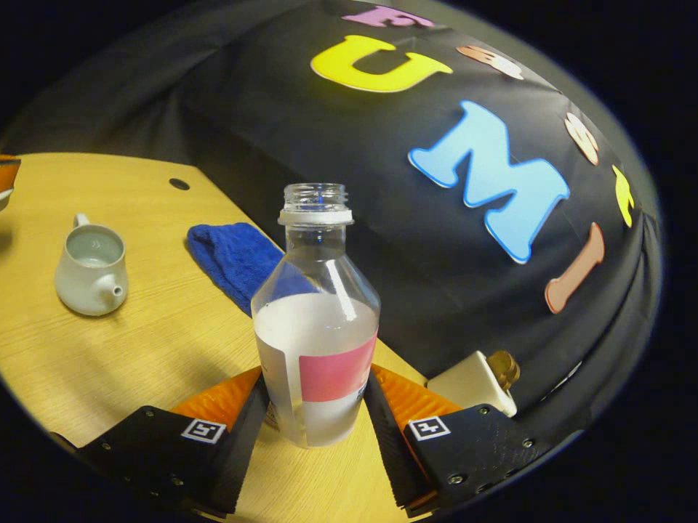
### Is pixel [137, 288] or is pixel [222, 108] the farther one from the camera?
pixel [222, 108]

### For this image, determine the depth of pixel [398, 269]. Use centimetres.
44.0 centimetres

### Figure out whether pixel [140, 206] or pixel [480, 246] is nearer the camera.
pixel [140, 206]

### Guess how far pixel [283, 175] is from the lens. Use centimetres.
44.0 centimetres

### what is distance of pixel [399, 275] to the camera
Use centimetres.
44.2 centimetres

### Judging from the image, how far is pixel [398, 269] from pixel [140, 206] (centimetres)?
50.3 centimetres

